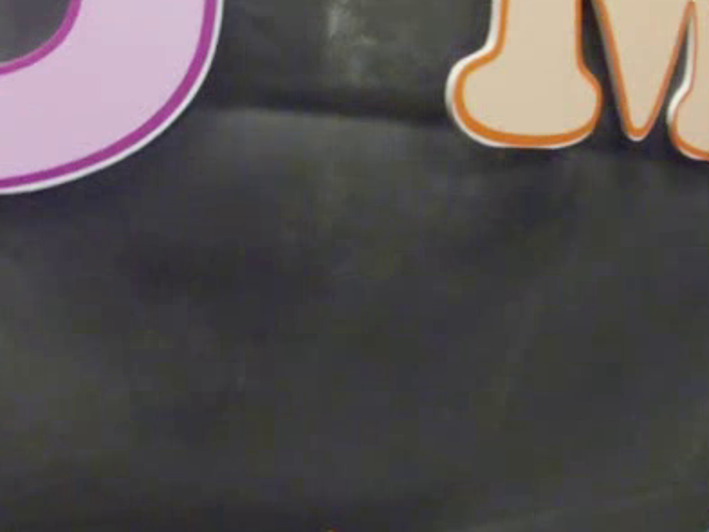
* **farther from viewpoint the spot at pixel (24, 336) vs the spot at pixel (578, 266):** The spot at pixel (578, 266).
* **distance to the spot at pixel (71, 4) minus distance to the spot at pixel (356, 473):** -17.7 centimeters.
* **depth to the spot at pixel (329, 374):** 36.5 centimeters.
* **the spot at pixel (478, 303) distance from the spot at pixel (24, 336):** 28.0 centimeters.
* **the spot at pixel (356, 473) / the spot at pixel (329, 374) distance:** 10.4 centimeters.
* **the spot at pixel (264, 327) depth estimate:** 33.9 centimeters.
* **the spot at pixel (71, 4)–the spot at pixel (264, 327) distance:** 22.7 centimeters.
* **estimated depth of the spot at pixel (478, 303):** 37.7 centimeters.
